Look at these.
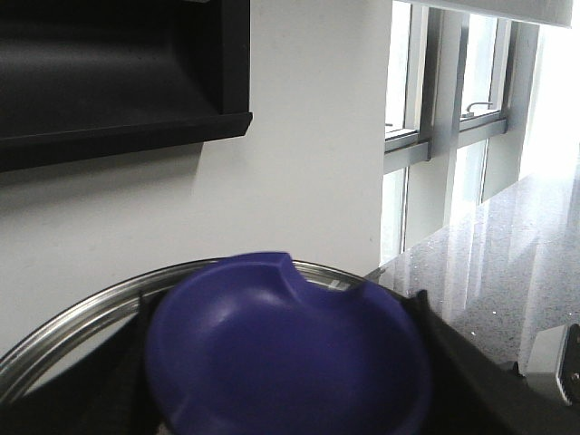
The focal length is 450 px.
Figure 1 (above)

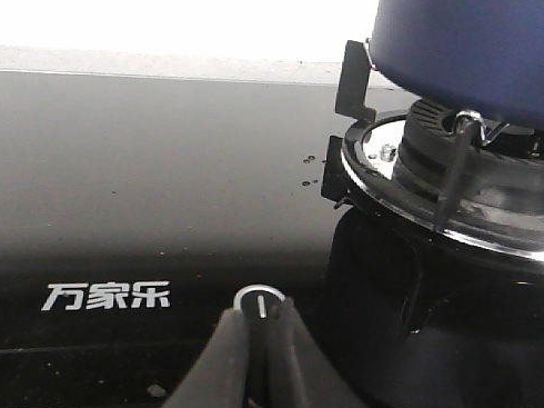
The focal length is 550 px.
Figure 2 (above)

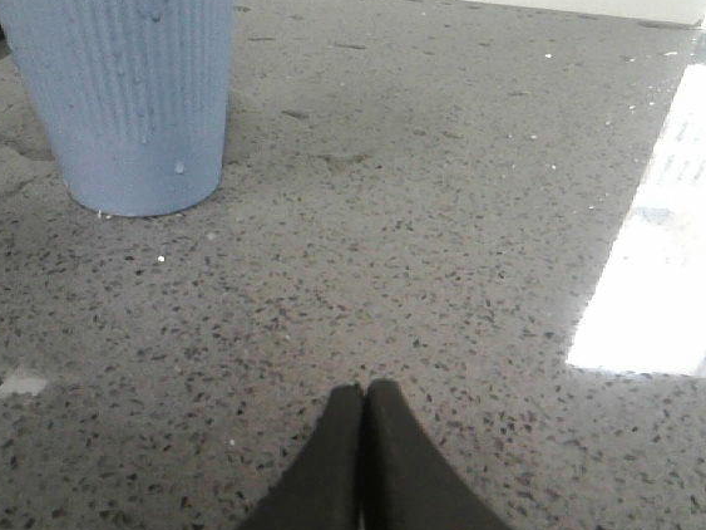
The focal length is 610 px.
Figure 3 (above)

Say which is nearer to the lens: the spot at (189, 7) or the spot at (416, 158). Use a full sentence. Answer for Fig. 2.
Of the spot at (416, 158) and the spot at (189, 7), the one nearer the lens is the spot at (416, 158).
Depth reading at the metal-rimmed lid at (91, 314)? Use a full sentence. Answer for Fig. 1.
The distance between the lens and the metal-rimmed lid at (91, 314) is 0.176 m.
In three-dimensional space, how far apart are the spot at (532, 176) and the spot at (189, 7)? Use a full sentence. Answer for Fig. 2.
The spot at (189, 7) lies at a distance from the spot at (532, 176) of about 0.360 m.
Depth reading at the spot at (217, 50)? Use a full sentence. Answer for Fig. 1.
The z-distance from the camera to the spot at (217, 50) is 0.396 m.
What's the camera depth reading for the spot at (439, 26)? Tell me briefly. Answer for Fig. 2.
The depth at the spot at (439, 26) is 0.242 m.
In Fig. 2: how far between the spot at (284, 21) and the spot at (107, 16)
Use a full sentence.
The distance from the spot at (284, 21) to the spot at (107, 16) is 0.168 m.
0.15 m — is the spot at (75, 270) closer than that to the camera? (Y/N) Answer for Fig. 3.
N
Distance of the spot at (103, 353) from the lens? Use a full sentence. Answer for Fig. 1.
From where the picture was taken, the spot at (103, 353) is about 0.080 m away.
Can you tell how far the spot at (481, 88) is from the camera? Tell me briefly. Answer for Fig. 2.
The depth of the spot at (481, 88) is 0.236 m.
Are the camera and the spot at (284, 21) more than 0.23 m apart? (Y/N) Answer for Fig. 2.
Y
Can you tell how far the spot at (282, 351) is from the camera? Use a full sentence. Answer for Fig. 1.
Seen from the camera, the spot at (282, 351) lies at a depth of 0.096 m.
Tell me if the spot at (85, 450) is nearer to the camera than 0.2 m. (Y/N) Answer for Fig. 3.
Y
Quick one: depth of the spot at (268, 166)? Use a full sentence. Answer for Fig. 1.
Relative to the camera, the spot at (268, 166) sits at a depth of 0.571 m.
